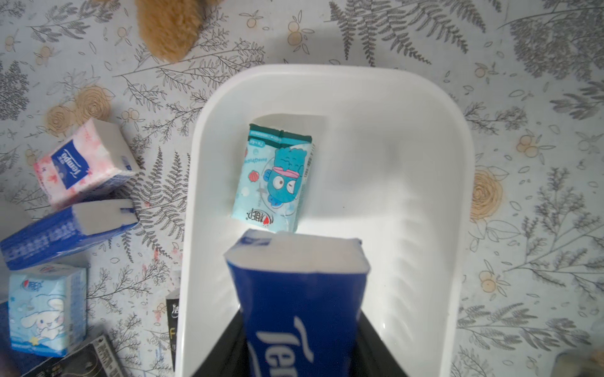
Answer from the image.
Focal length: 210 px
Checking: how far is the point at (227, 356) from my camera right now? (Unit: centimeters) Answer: approx. 6.2cm
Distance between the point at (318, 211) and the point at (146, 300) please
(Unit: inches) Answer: approx. 7.6in
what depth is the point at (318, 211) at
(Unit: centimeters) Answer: approx. 18.5cm
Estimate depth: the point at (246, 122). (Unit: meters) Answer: approx. 0.179m
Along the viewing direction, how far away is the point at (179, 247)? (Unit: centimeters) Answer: approx. 20.6cm
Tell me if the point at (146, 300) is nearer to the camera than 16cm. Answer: no
